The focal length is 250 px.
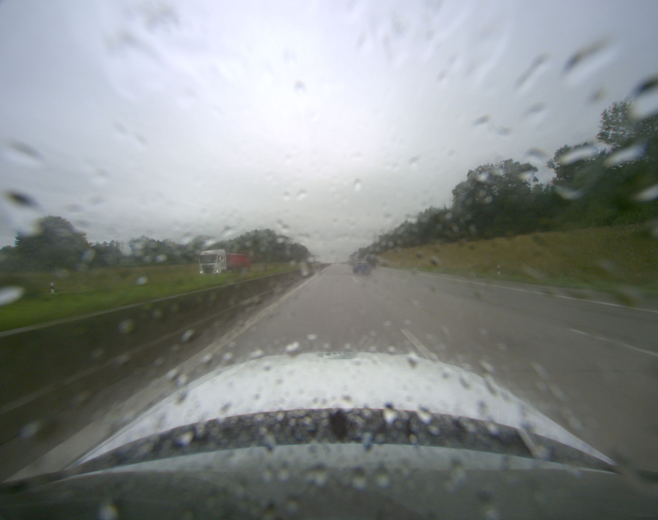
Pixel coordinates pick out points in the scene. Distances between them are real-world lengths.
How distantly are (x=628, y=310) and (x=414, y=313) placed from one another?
6175mm

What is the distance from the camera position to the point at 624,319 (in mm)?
6031

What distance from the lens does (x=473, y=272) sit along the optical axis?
73.1 feet

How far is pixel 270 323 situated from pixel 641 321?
8872mm

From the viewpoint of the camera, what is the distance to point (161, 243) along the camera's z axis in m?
60.4

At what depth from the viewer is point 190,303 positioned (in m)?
5.09

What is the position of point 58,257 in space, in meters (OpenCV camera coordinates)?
(-37.52, -0.14, 33.55)

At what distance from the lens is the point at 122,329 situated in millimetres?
3476

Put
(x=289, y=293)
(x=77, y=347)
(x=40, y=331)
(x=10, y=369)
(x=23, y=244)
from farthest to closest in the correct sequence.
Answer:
(x=23, y=244), (x=289, y=293), (x=77, y=347), (x=40, y=331), (x=10, y=369)

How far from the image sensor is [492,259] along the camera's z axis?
2586 centimetres

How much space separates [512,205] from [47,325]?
73.8m

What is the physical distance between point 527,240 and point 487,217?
143 feet

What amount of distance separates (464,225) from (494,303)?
67.7 m

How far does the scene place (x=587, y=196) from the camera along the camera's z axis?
62.5 feet

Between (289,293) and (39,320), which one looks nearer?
(39,320)

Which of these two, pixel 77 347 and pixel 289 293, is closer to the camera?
pixel 77 347

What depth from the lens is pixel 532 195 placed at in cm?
6540

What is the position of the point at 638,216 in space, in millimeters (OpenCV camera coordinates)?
(37976, -5158, 30692)

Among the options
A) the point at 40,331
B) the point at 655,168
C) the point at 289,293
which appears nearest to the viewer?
the point at 40,331

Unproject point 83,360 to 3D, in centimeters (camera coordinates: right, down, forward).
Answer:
(-292, 118, 287)

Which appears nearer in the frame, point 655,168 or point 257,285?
point 257,285

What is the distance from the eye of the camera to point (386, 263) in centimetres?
6355

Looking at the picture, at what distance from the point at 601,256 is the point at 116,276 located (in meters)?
47.2
